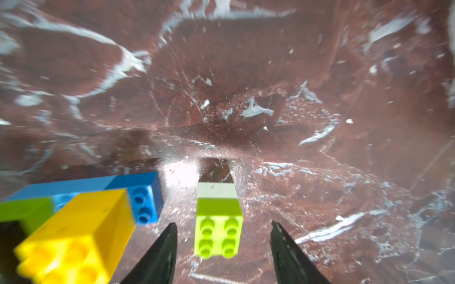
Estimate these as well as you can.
Which sideways error, right or left from the camera's view, does the gripper have when the yellow brick at x=71, y=251 is the reference?
Answer: right
Which direction, as seen by the camera, would carry the clamped lime-green brick at x=218, y=215 away from the yellow brick at x=71, y=251 rather than toward it: left or right?
Answer: right
